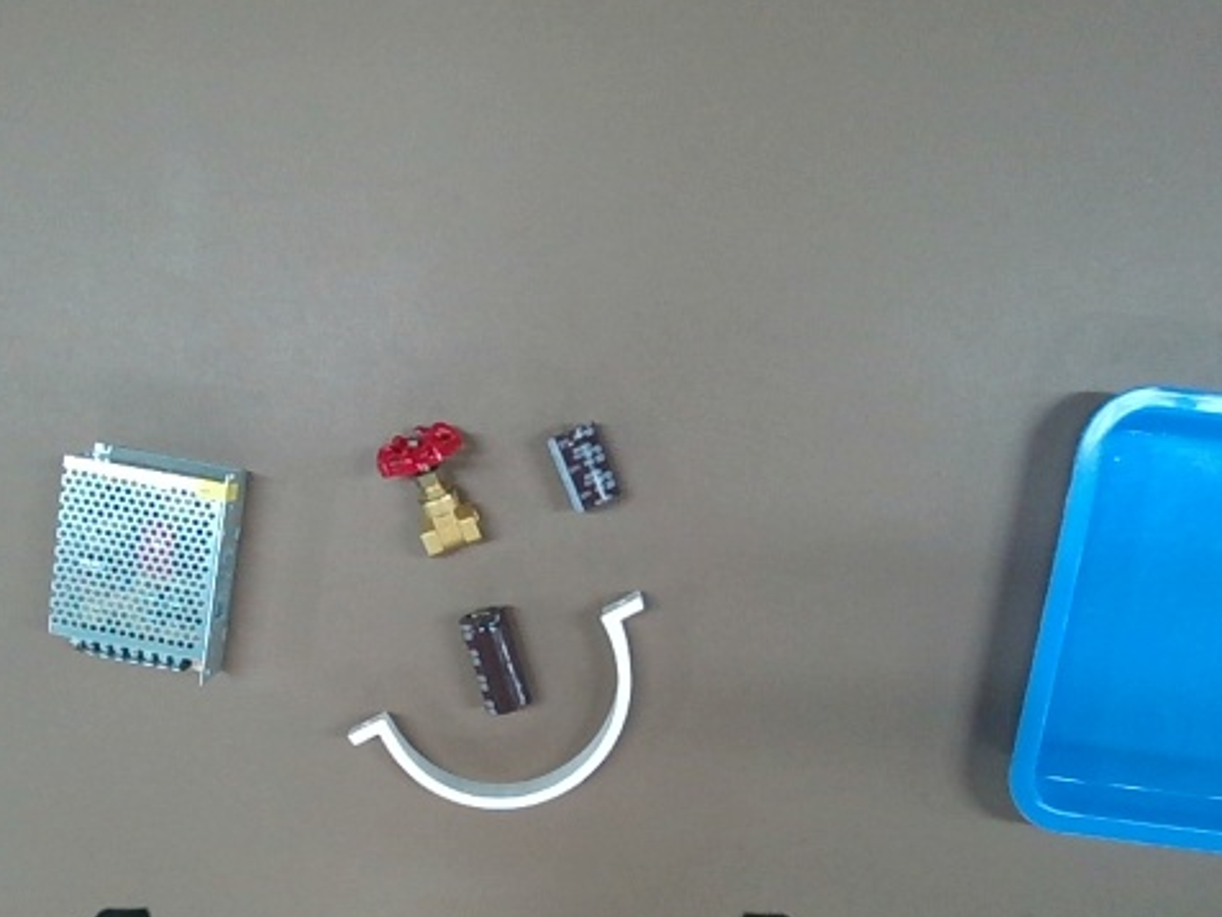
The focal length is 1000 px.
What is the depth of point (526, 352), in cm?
59.2
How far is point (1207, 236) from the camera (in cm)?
56.0
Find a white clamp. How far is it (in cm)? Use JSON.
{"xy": [503, 797], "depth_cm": 62.1}
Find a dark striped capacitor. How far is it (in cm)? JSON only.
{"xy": [490, 639], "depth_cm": 59.9}
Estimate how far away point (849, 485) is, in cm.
59.5
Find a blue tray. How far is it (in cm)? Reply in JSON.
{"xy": [1169, 728], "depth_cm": 60.7}
